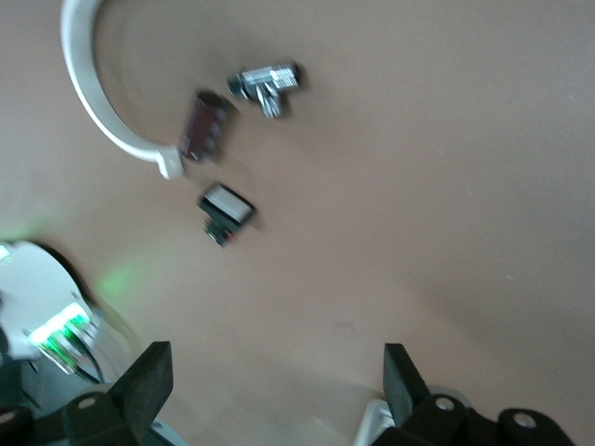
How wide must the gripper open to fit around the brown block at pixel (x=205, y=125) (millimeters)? 30 millimeters
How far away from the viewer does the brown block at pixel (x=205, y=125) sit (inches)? 12.7 inches
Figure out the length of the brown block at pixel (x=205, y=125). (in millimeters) 65 millimeters
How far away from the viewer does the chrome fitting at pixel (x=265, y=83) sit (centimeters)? 28.4 centimeters
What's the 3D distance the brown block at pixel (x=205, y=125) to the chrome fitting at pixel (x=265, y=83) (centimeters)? 7.2 centimeters
